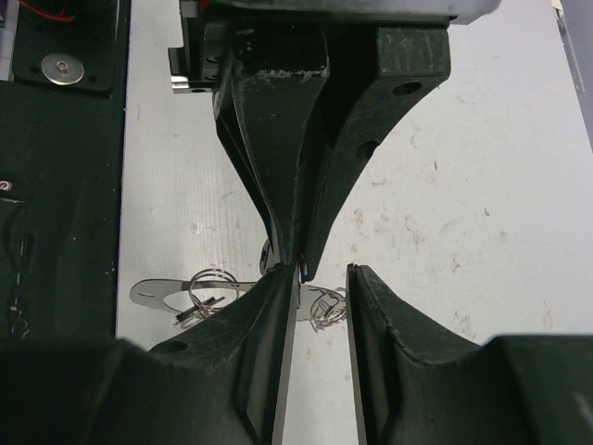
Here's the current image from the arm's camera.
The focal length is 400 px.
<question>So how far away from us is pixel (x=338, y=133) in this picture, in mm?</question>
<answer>approx. 121 millimeters</answer>
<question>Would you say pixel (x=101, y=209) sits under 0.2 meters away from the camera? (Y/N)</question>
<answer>N</answer>
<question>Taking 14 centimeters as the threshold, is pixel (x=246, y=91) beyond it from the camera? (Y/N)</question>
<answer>N</answer>
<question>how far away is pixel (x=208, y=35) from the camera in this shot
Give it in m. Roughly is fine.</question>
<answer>approx. 0.09 meters</answer>
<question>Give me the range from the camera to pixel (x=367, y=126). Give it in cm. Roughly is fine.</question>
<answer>approx. 12 centimeters</answer>
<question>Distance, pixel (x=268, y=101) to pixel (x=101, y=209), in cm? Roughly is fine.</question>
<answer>approx. 28 centimeters</answer>
